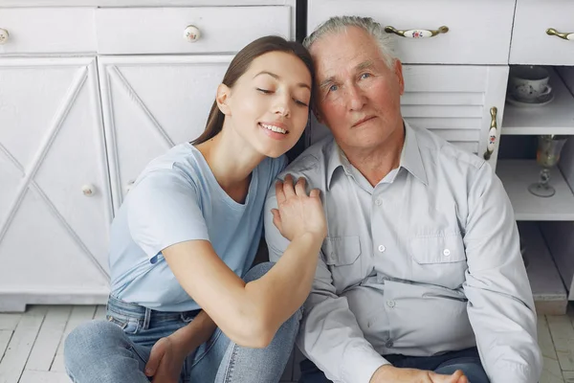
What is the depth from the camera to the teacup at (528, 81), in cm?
227.9
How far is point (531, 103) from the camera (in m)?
2.27
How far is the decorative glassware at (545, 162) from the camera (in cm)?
237.7
